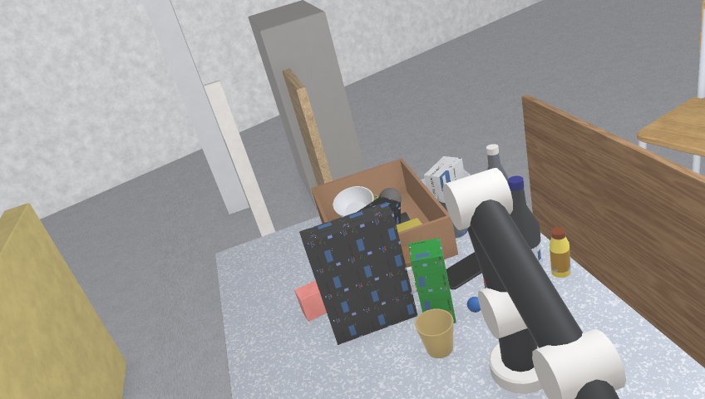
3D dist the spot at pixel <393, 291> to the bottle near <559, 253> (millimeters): 384
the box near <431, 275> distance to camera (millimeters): 1174
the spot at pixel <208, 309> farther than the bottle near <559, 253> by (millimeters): 1371
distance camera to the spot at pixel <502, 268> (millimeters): 917
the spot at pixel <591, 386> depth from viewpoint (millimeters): 782
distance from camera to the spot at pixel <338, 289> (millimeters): 1200
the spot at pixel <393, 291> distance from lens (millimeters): 1238
